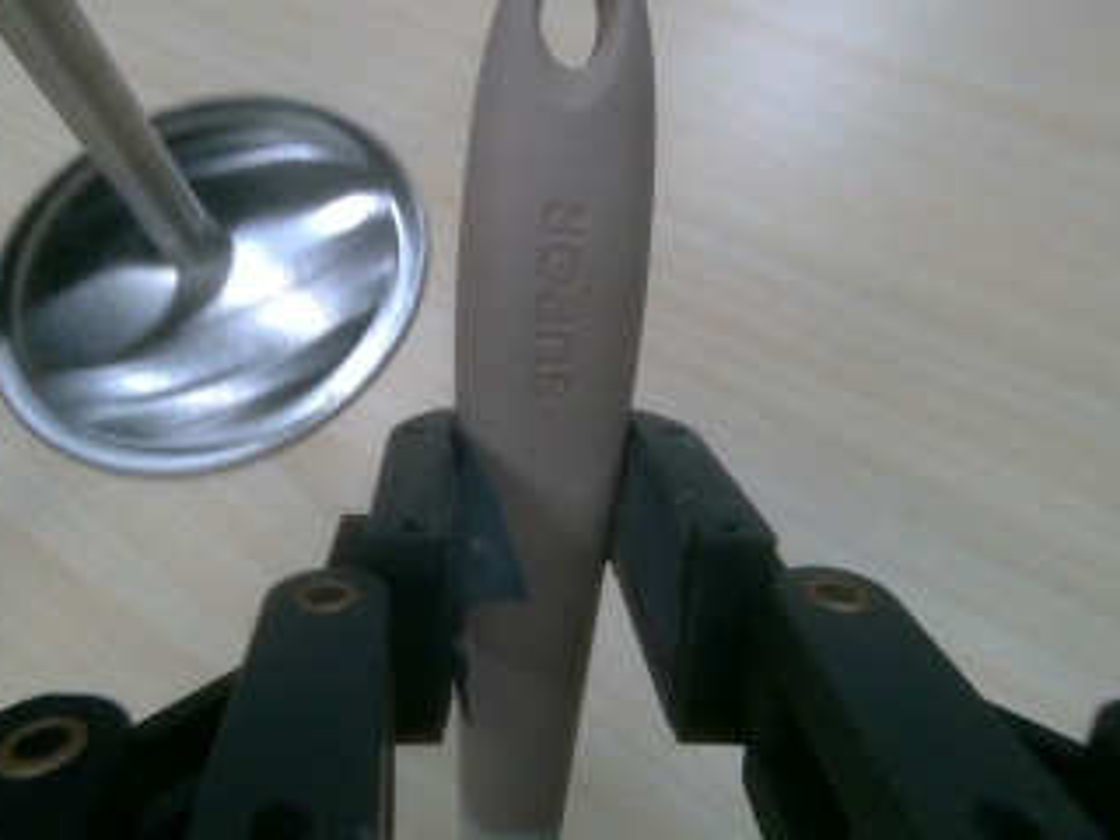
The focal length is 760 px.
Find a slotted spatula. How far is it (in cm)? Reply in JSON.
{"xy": [551, 330], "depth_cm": 8.4}
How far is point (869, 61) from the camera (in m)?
0.262
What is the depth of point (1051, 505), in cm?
20.1
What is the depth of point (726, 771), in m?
0.184
